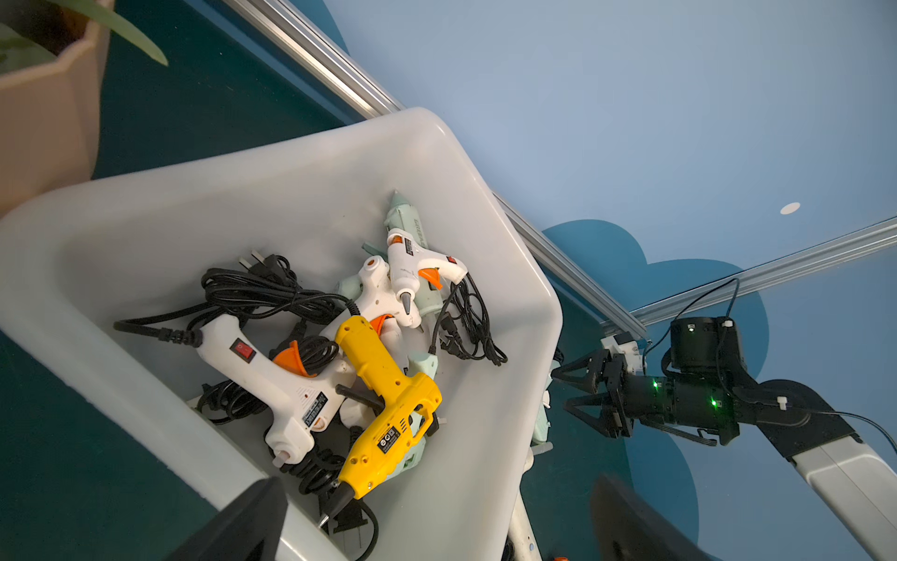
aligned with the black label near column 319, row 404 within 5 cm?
no
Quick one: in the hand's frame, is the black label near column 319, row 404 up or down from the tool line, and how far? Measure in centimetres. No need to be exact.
down: 9
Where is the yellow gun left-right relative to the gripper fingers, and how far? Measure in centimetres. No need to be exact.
left: 3
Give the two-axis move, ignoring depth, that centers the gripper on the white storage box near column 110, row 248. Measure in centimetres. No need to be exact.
left: 16, up: 4
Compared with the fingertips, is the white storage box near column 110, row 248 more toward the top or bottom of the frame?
top
